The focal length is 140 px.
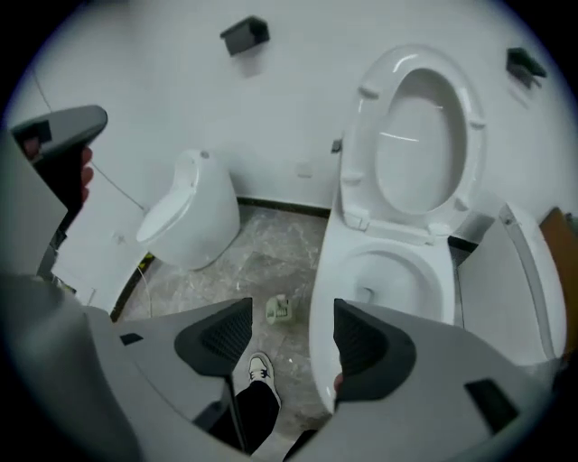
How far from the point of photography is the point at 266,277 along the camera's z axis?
73.4cm

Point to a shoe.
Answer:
(258, 368)

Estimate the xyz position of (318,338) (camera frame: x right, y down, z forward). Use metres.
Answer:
(0.051, 0.207, 0.219)

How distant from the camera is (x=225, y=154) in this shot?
857 mm

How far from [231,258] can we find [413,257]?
925 millimetres

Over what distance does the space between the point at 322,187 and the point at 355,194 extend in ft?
1.632

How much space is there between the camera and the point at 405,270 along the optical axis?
13.91 inches

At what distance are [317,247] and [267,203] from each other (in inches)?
21.44

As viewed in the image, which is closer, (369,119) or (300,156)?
(369,119)

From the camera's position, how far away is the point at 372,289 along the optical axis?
455 millimetres

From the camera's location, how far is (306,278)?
2.294ft

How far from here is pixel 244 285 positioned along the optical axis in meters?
0.719

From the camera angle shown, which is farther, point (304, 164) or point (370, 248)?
point (304, 164)

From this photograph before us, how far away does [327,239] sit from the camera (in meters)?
0.362

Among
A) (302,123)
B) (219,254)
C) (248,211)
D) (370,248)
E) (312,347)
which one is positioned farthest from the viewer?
(248,211)

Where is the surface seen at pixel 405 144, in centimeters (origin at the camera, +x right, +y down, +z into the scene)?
(27.1, -20.6, 23.4)

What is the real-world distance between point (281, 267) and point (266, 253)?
14.3cm

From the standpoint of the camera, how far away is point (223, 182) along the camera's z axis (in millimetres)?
717
